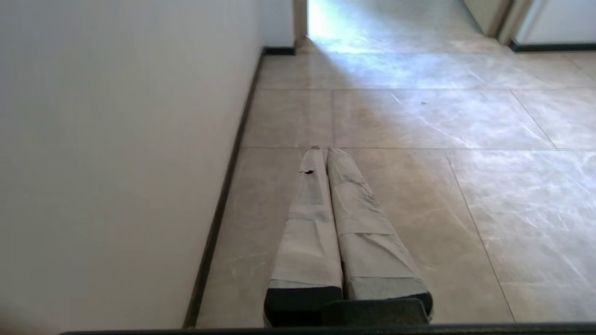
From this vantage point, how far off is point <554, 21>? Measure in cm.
Its depth is about 152.9 cm.
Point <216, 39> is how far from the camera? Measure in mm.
It's about 910 mm away.
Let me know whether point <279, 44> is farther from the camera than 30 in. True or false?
true
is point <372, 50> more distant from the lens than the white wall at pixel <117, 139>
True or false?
true
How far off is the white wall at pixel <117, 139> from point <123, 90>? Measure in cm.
7.9 cm or so.
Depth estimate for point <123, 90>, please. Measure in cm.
It's roughly 47.4 cm from the lens.
